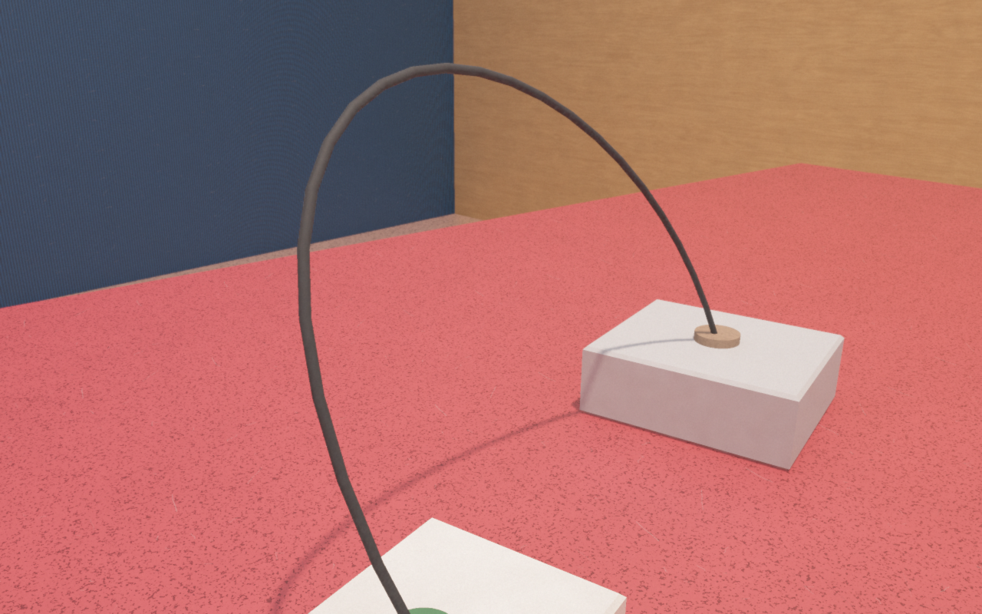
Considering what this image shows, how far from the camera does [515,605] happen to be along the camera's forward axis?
0.277m

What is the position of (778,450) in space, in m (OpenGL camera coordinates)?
(0.145, -0.072, -0.410)

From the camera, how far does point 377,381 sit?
1.675 ft

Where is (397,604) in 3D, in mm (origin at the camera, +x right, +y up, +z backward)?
(-29, -91, -249)

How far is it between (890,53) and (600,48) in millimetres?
1128

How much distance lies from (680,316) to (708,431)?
0.320ft

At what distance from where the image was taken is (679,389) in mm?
432

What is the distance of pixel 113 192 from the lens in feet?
9.499

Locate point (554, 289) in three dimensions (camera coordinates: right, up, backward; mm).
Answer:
(54, 15, -690)

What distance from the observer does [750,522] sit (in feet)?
1.212

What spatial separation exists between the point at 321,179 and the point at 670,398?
0.263 metres

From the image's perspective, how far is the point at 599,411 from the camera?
0.464 meters

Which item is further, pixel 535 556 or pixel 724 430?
pixel 724 430

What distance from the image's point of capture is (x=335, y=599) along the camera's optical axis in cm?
27.9

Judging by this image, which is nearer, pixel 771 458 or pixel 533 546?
pixel 533 546

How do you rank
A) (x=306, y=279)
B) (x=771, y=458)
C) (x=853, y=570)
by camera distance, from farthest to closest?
(x=771, y=458) → (x=853, y=570) → (x=306, y=279)

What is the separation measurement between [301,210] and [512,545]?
3268 mm

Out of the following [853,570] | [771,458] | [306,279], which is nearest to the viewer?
[306,279]

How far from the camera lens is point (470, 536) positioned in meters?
0.314

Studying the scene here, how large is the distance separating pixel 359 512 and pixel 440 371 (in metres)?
0.289

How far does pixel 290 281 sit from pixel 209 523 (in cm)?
36.5

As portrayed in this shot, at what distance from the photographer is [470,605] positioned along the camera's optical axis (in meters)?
0.277
